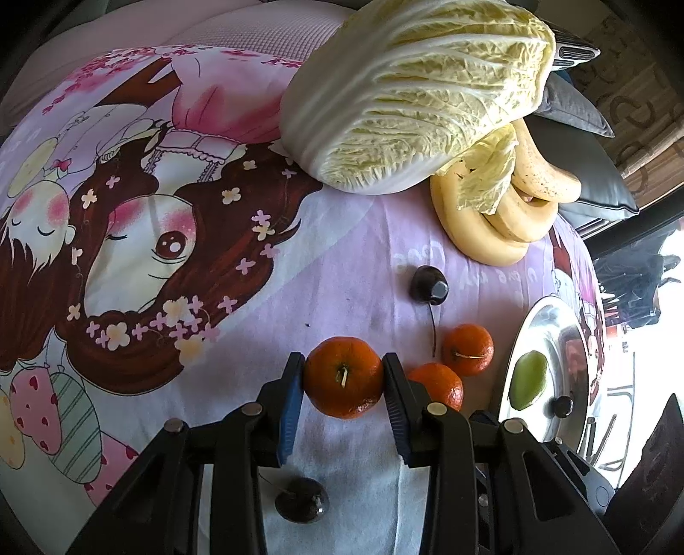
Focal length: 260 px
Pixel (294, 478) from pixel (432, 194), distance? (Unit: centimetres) 21.7 centimetres
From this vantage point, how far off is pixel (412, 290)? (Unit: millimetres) 175 millimetres
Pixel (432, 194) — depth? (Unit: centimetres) 18.5 centimetres
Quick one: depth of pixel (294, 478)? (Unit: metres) 0.120 metres
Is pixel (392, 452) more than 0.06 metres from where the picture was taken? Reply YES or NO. YES
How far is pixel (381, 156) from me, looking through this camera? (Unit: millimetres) 125 millimetres
